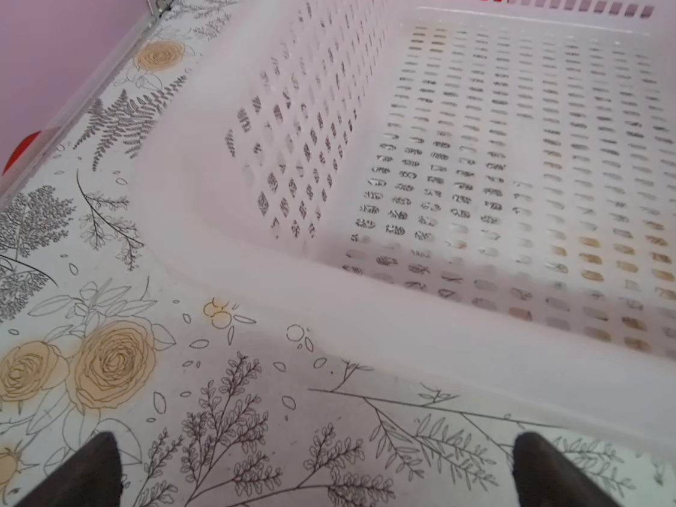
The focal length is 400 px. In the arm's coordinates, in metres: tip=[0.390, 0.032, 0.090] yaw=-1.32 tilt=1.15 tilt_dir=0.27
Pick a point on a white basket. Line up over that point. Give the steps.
White basket: at (586, 132)
Spot straight below the gripper: (328, 502)
Gap right in the picture ≈ 0.163 m
Gap up in the picture ≈ 0.174 m
Picture right, in the arm's axes = (cos(yaw), sin(yaw)) = (cos(-1.32), sin(-1.32)) = (0.248, -0.969)
Picture up, in the arm's axes = (-sin(yaw), cos(yaw)) = (0.969, 0.248)
Move = gap right × picture right + gap up × picture up = 0.163 × (0.248, -0.969) + 0.174 × (0.969, 0.248) = (0.209, -0.115) m
Goal = tip + move = (0.390, 0.032) + (0.209, -0.115) = (0.599, -0.083) m
Distance to move = √(0.209² + (-0.115)²) = 0.239 m
Lined up before moving (within 0.02 m)? 0.239 ≥ 0.02, so no
